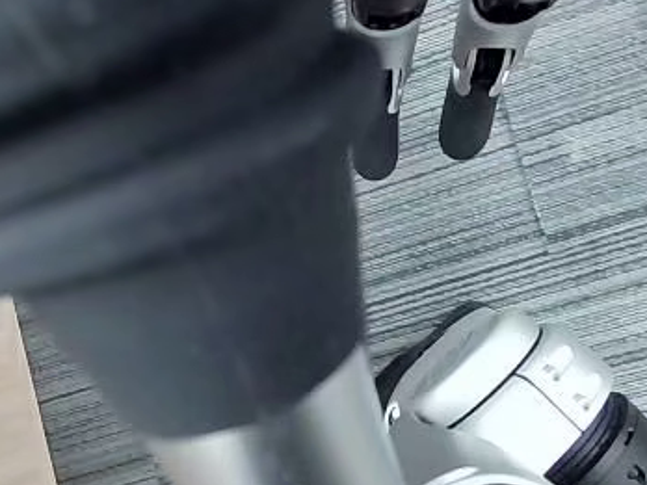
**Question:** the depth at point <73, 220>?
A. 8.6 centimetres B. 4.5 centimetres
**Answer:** B

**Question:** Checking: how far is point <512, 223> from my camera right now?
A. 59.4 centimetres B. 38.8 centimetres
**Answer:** A

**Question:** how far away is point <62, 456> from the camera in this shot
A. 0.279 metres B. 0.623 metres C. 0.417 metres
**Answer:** B

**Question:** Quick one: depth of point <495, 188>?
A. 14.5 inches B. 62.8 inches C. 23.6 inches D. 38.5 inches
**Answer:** C

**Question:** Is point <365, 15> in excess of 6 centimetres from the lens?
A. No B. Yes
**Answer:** B

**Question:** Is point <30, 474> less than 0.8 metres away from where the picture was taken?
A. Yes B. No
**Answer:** A

